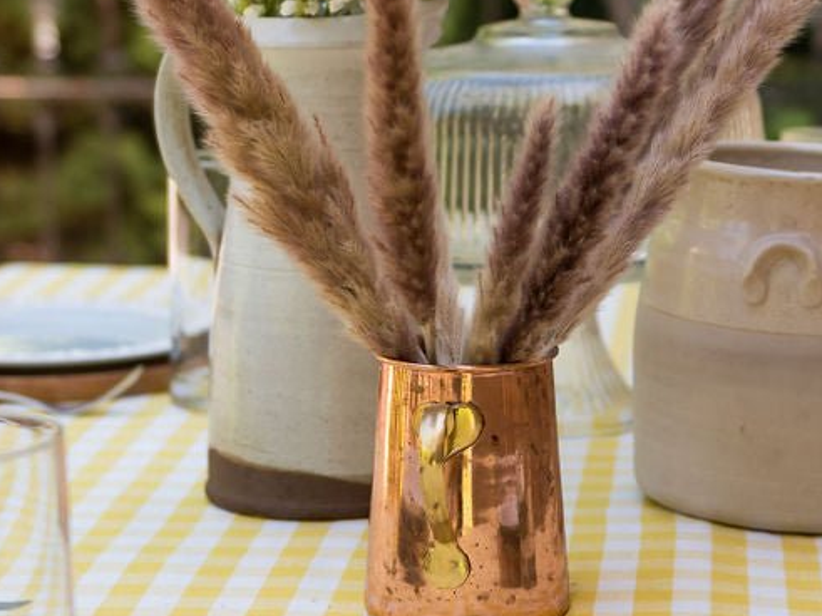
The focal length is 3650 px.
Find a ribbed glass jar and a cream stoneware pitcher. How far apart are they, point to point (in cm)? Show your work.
Ribbed glass jar: at (498, 126), depth ≈ 180.3 cm
Cream stoneware pitcher: at (275, 308), depth ≈ 167.0 cm
Difference in the image plane ≈ 13.4 cm
Depth difference = 180.3 - 167.0 = 13.3 cm
Distance = √(difference in the image plane² + depth difference²) = √(13.4² + 13.3²) = 18.9 cm
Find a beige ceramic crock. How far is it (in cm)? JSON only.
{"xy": [772, 327], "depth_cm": 164.1}
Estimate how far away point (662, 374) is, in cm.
169.3
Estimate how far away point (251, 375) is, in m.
1.691
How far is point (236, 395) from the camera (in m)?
1.699
